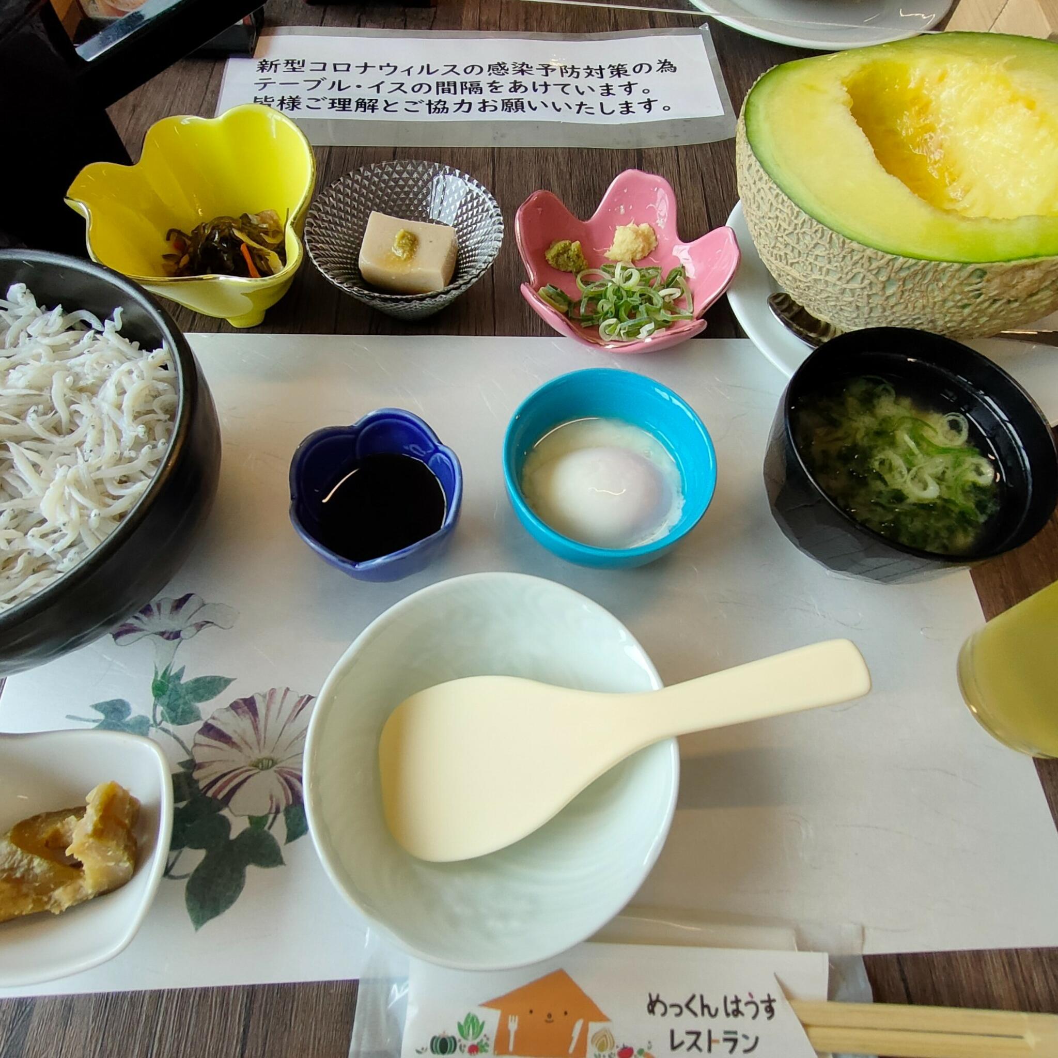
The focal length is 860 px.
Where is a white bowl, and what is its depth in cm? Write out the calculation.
Location: (530, 869)
Edges: (467, 577), (501, 967)
Apparent span = √((501 - 467)² + (967 - 577)²) = 391 px
Real span ≈ 12.1 cm
Depth = focal length · real span / apparent span = 860 · 12.1 / 391 = 26.6 cm
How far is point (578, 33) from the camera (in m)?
0.489
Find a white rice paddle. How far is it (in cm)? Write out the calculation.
Location: (565, 741)
Edges: (383, 791), (861, 660)
Apparent span = √((861 - 383)² + (791 - 660)²) = 496 px
Real span ≈ 15.4 cm
Depth = focal length · real span / apparent span = 860 · 15.4 / 496 = 26.7 cm
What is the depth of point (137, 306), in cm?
29.9
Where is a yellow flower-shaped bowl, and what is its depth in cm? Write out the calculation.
Location: (198, 195)
Edges: (86, 239), (314, 167)
Apparent span = √((314 - 86)² + (239 - 167)²) = 239 px
Real span ≈ 10.2 cm
Depth = focal length · real span / apparent span = 860 · 10.2 / 239 = 36.7 cm
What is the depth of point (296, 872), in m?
0.276
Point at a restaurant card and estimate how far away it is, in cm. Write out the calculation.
Location: (483, 82)
Edges: (226, 82), (725, 91)
Apparent span = √((725 - 226)² + (91 - 82)²) = 499 px
Real span ≈ 26.9 cm
Depth = focal length · real span / apparent span = 860 · 26.9 / 499 = 46.4 cm
